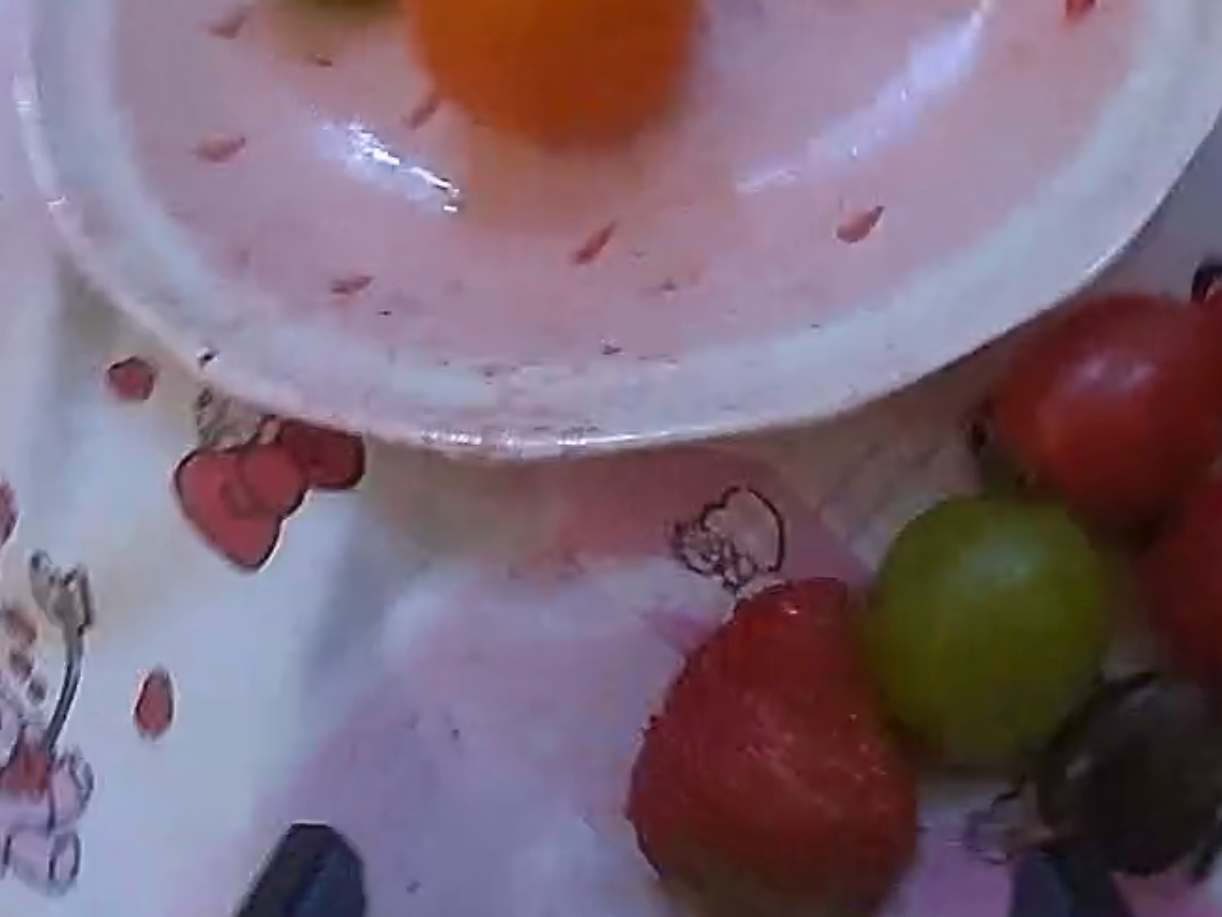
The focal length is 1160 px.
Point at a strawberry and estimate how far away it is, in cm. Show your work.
Location: (774, 792)
Edges: (631, 822), (888, 734)
Size in the image = √((888 − 631)² + (822 − 734)²) = 272 px
Real size ≈ 3.0 cm
Depth = focal length × real size ÷ size in the image = 1160 × 3.0 ÷ 272 = 12.8 cm
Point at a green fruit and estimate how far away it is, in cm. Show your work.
Location: (994, 597)
Edges: (900, 723), (1073, 521)
Size in the image = √((1073 − 900)² + (723 − 521)²) = 266 px
Real size ≈ 3.2 cm
Depth = focal length × real size ÷ size in the image = 1160 × 3.2 ÷ 266 = 14.0 cm
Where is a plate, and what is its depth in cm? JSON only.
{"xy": [962, 64], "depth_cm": 16.6}
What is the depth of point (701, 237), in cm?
16.4
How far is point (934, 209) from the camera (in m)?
0.16
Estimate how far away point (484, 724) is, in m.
0.14
